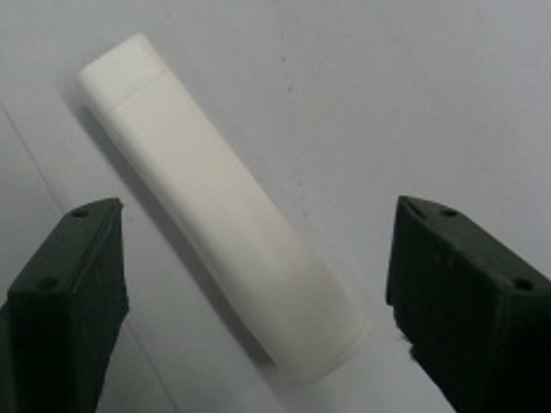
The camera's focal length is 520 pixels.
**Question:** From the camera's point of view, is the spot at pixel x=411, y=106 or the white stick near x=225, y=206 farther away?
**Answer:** spot at pixel x=411, y=106

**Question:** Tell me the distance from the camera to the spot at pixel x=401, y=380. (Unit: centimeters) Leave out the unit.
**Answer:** 14.8

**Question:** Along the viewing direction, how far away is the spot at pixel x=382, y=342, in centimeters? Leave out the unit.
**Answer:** 14.7

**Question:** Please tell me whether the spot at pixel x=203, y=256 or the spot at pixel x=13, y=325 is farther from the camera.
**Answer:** spot at pixel x=203, y=256

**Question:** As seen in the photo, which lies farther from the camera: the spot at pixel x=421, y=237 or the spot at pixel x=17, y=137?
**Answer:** spot at pixel x=17, y=137

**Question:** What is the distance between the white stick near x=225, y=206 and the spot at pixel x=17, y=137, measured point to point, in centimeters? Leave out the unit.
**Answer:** 5.8

